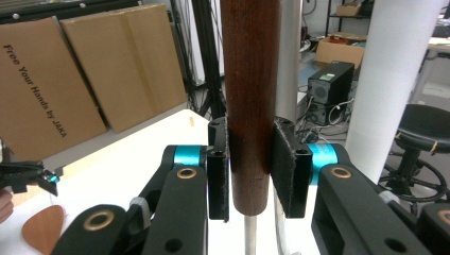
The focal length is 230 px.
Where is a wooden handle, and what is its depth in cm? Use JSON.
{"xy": [251, 16], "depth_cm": 7.0}
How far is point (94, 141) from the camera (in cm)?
193.5
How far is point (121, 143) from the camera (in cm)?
71.1
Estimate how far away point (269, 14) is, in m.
0.071
